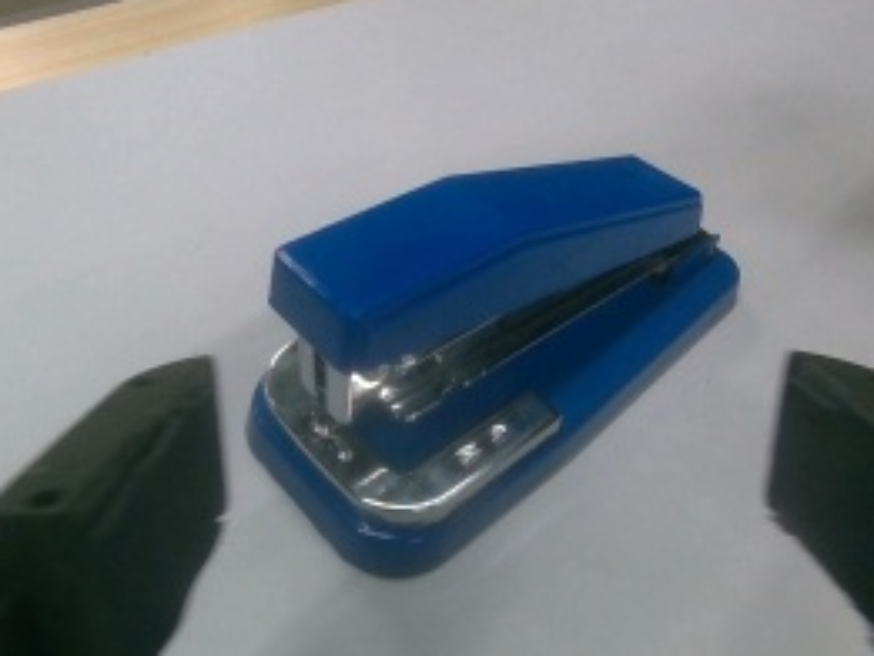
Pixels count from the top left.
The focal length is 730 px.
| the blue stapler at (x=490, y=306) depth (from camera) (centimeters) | 13.4 |
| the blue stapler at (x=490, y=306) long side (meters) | 0.116 |
